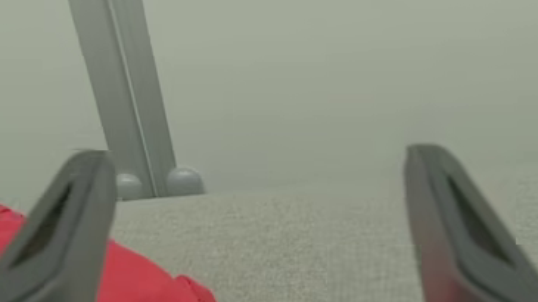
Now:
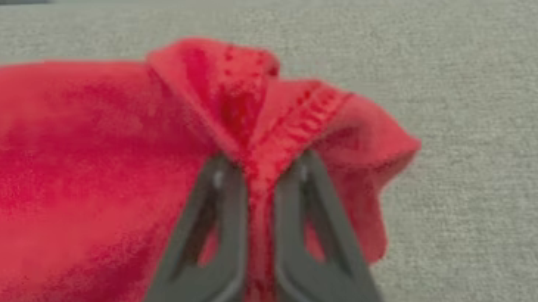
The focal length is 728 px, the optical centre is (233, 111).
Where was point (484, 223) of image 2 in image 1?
out of view
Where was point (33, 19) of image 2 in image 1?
[269, 194]
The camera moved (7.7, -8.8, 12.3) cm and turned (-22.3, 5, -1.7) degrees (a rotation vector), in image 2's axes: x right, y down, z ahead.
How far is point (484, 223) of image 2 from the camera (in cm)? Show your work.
Match in image 1: out of view, so can't triangulate
Estimated depth ≈ 22.8 cm
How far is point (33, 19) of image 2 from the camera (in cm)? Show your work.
Match in image 1: (269, 194)
Lens distortion: small
Without the rotation = (269, 194) rotated by (22.3, -5, 1.7) degrees = (207, -95)
Disparity in x = 207 - 33 = 174 px
Pixels from centre = 207 - 233 = -26 px
Depth = (focal length × move right - pixels from centre × move ahead) / disparity = (728 × 7.7 - (-26) × 12.3) / 174 = (5605.6 - (-319.8)) / 174 = 5925.4 / 174 = 34.1 cm
